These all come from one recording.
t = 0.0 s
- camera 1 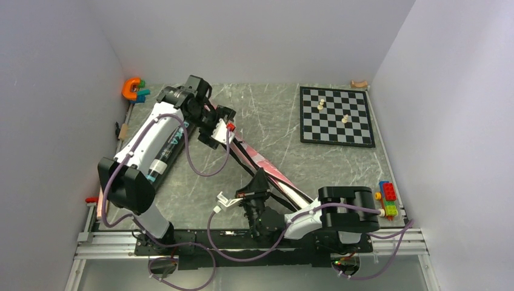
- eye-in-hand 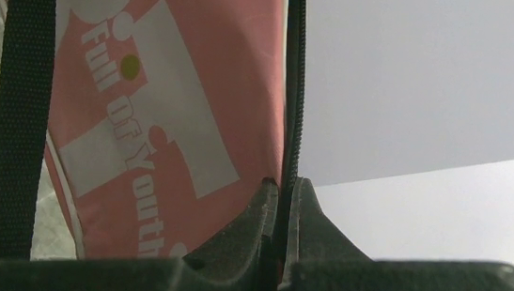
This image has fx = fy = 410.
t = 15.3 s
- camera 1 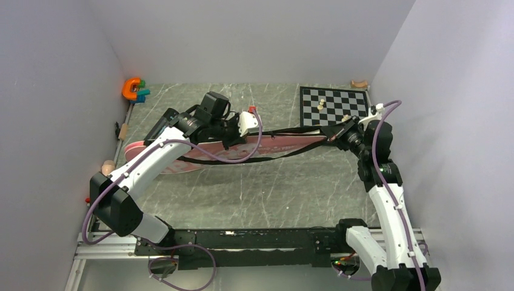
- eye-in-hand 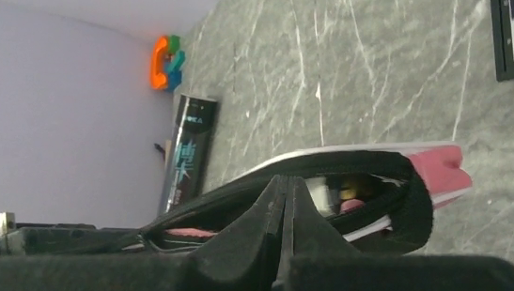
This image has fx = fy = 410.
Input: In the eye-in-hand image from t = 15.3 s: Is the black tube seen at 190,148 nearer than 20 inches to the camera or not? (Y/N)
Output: N
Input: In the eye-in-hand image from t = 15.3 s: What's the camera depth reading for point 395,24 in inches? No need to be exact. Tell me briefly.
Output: Along the camera's viewing axis, point 395,24 is 18 inches out.
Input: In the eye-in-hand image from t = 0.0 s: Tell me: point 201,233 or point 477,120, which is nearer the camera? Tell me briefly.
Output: Looking at point 201,233 and point 477,120, the camera sits closer to point 201,233.
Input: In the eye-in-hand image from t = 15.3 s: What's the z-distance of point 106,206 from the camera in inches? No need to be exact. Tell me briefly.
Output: In camera coordinates, point 106,206 has a depth of 36 inches.
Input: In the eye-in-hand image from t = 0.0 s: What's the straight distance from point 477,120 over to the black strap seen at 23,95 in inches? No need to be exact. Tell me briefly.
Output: From point 477,120 to the black strap seen at 23,95 it is 32 inches.
